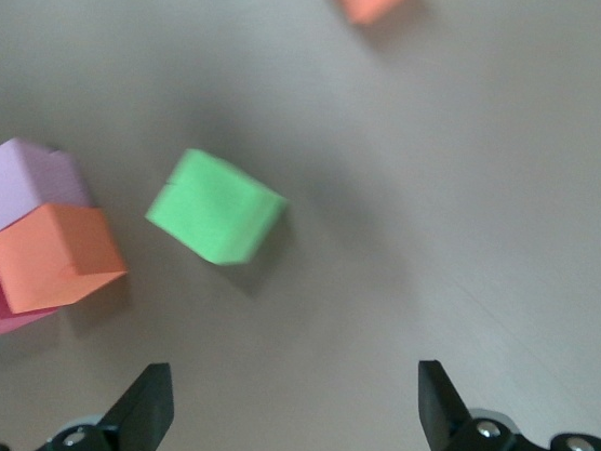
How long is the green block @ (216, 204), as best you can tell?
9.0 cm.
